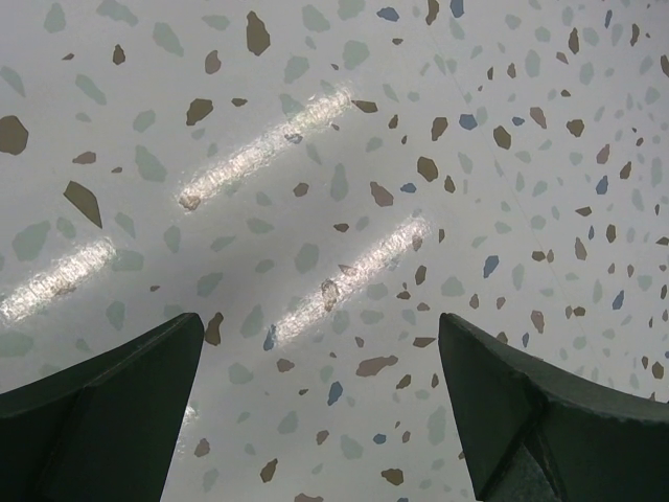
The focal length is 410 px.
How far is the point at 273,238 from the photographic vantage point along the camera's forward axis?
249mm

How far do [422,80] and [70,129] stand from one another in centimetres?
21.7

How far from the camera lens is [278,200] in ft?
0.818

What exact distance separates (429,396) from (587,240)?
19.2 cm

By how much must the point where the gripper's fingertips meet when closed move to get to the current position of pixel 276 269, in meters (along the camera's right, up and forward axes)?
(-0.032, 0.015, 0.102)

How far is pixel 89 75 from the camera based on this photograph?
21.2cm

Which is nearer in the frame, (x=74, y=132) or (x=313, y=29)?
(x=74, y=132)

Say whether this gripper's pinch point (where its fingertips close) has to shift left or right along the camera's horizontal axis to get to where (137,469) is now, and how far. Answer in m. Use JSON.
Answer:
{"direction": "left", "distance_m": 0.042}

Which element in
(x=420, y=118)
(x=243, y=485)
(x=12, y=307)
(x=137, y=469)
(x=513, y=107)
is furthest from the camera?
(x=513, y=107)

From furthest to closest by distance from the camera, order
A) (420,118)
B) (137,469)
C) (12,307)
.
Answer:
1. (420,118)
2. (12,307)
3. (137,469)

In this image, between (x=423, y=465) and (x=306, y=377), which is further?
(x=423, y=465)

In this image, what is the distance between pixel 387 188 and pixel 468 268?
0.087 meters

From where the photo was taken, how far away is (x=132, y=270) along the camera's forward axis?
0.223 meters

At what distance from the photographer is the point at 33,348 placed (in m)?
0.208

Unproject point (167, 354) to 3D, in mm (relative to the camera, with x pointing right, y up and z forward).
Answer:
(-50, -29, 118)

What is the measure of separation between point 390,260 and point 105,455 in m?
0.212

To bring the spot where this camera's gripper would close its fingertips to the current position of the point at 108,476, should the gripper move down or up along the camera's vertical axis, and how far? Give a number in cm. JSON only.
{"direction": "down", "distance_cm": 2.4}

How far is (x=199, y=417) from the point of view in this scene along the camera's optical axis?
0.780 feet

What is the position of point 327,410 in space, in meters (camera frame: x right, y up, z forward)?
(-0.009, -0.102, 0.265)

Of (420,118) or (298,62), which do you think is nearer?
(298,62)

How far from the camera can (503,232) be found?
310 mm

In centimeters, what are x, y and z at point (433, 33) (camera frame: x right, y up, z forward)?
(6.4, 15.4, 28.2)

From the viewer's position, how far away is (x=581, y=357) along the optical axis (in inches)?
13.55

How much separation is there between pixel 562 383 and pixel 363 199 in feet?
0.648

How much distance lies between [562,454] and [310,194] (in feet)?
0.687

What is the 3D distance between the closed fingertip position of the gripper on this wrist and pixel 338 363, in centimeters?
12.8

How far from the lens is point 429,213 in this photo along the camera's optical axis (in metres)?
0.287
